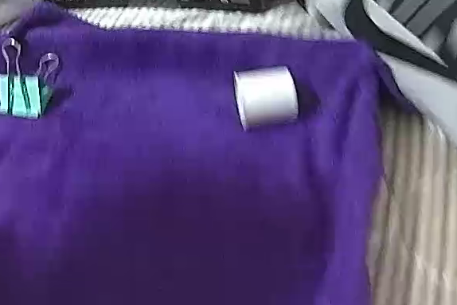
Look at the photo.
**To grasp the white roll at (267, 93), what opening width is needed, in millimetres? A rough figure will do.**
About 34 mm.

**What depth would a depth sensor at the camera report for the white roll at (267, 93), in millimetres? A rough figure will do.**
About 270 mm.

